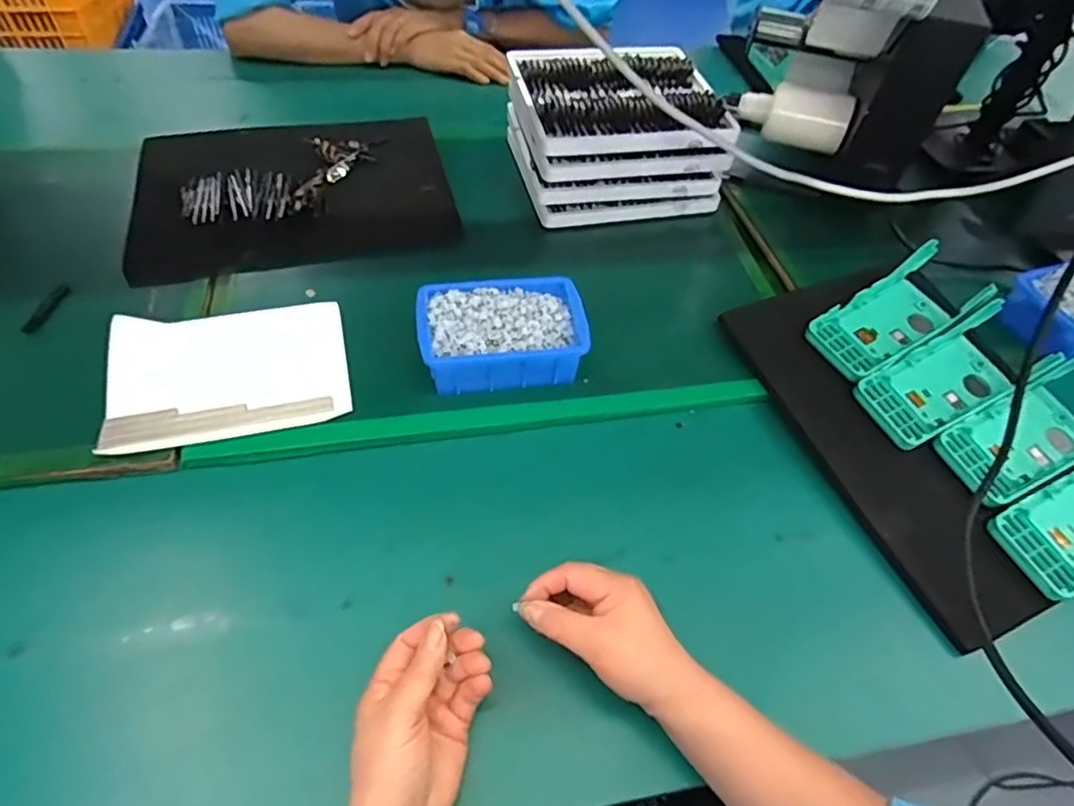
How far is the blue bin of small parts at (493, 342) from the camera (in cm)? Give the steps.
Edge pixels: (418, 341), (589, 326)
Actual span ≈ 16.1 cm
Apparent span = √((589 − 418)² + (341 − 326)²) = 172 px
Focal length ≈ 600 px
Distance from the camera = focal length × actual span ÷ apparent span = 600 × 16.1 ÷ 172 = 56.2 cm
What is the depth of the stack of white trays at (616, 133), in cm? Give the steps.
Edge pixels: (507, 130), (740, 130)
Actual span ≈ 28.1 cm
Apparent span = 740 − 507 = 233 px
Distance from the camera = focal length × actual span ÷ apparent span = 600 × 28.1 ÷ 233 = 72.4 cm
